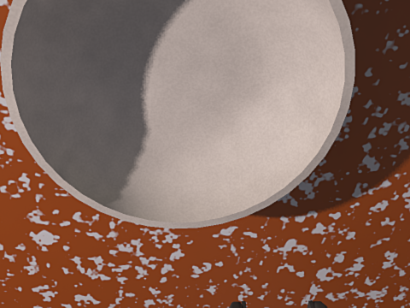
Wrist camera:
(1) Please report the distance between the lens and the bowl at pixel [178, 100].
Solution: around 6.2 inches
(2) How much distance separates the camera from the surface at [323, 259]?
Solution: around 8.4 inches
(3) What depth would a depth sensor at the camera report for the surface at [381, 241]?
Solution: around 8.2 inches
(4) distance camera the surface at [319, 148]
Solution: around 5.6 inches
(5) Camera-wise, the surface at [53, 0] or the surface at [142, 261], which is closer?
Solution: the surface at [53, 0]
(6) How far does the surface at [37, 15] lie from the point of view of this shot?
Solution: around 4.8 inches
(7) Depth estimate for the surface at [352, 50], please.
Solution: around 4.9 inches
(8) So how far is the surface at [352, 50] from the bowl at pixel [178, 100]?
Solution: around 2.5 inches
